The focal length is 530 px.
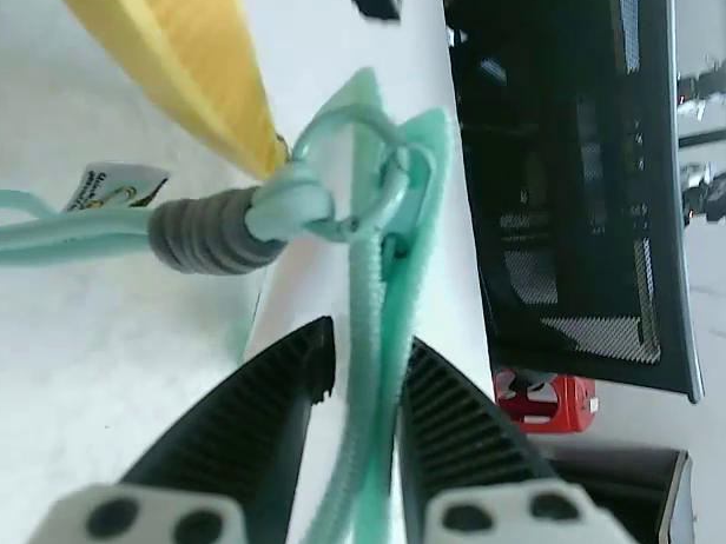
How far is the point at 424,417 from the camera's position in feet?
0.337

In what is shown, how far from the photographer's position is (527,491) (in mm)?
82

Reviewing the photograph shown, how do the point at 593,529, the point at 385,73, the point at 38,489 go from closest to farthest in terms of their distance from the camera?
the point at 593,529
the point at 38,489
the point at 385,73

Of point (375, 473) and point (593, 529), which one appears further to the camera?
point (375, 473)

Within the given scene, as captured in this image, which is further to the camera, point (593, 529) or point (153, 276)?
point (153, 276)

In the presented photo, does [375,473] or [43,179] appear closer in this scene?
[375,473]

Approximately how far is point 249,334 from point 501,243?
45.0 cm

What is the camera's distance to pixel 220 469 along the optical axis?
0.090 m

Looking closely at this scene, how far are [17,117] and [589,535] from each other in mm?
262

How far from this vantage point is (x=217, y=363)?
0.303m

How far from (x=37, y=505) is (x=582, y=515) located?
0.232 metres

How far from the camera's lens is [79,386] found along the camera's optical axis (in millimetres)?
243

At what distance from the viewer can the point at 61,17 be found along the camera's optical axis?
256mm

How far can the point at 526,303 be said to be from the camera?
2.251 feet

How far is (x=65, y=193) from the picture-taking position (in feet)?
0.809

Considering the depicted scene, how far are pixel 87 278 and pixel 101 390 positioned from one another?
0.172ft

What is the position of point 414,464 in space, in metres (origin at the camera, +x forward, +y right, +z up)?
(0.094, 0.009, -0.034)

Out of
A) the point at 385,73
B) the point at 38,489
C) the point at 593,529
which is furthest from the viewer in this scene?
the point at 385,73

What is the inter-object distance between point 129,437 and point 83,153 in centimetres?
13.6

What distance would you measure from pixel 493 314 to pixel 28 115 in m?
0.596

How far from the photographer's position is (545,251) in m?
0.649

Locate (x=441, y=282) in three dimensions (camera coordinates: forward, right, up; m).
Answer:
(0.549, 0.081, -0.010)

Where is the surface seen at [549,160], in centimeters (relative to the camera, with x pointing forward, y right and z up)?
(62.7, 22.2, 13.2)
